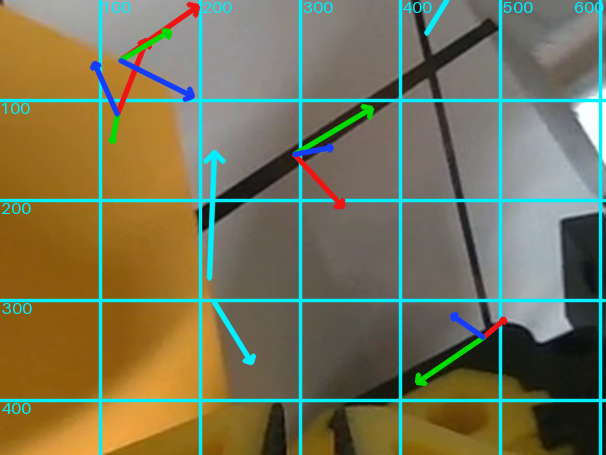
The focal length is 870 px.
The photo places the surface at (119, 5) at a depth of 13 cm.
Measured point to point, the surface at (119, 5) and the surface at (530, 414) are 9 cm apart.
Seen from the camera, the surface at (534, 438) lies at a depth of 13 cm.
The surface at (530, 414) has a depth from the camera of 13 cm.
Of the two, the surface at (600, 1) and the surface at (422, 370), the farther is the surface at (422, 370).
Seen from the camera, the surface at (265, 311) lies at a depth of 16 cm.
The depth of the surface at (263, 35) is 15 cm.
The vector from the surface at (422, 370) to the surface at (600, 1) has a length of 8 cm.
